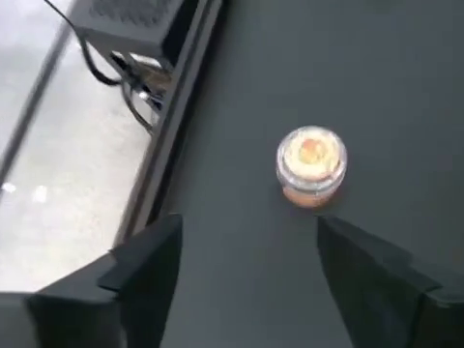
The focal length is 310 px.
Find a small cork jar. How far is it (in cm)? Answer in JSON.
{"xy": [311, 154], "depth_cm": 17.0}
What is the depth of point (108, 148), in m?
1.252
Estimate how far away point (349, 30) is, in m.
0.246
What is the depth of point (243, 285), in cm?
21.5
